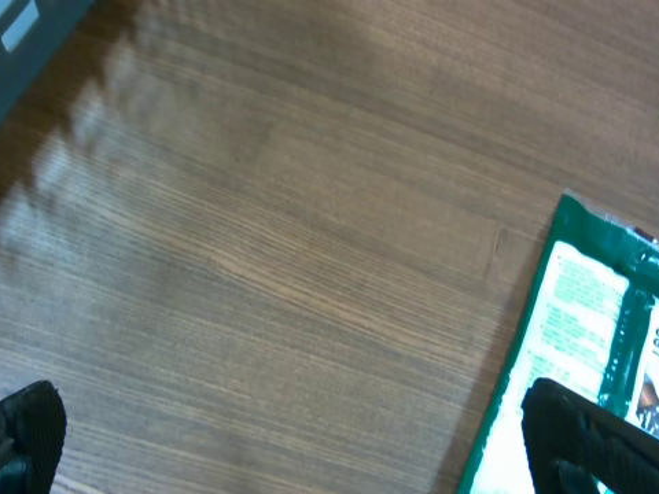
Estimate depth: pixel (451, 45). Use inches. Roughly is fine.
around 13in
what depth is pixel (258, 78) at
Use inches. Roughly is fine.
around 11in
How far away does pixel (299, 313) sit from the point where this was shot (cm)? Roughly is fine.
around 25cm
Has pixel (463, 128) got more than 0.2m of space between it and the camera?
yep
